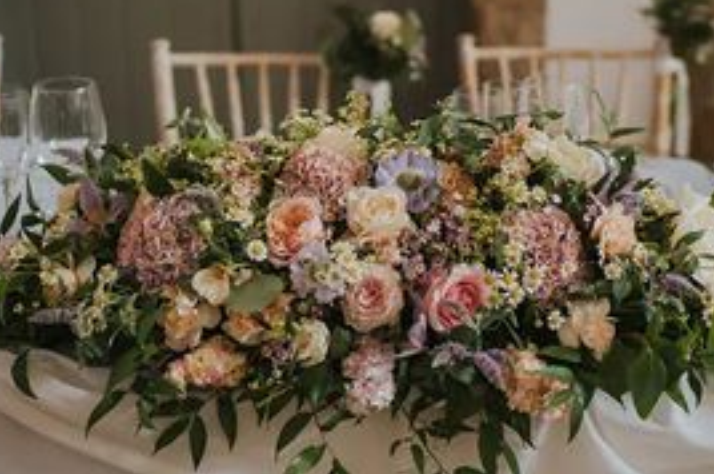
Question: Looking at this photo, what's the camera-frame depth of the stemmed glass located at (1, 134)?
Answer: Approx. 2.44 m.

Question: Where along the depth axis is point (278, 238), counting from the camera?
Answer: Approx. 1.96 m.

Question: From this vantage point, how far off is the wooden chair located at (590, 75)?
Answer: Approx. 3.57 m.

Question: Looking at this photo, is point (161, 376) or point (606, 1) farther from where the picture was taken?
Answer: Point (606, 1).

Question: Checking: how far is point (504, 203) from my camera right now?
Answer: Approx. 2.02 m.

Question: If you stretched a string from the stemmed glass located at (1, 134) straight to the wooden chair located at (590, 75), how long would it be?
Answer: Approx. 1.40 m.

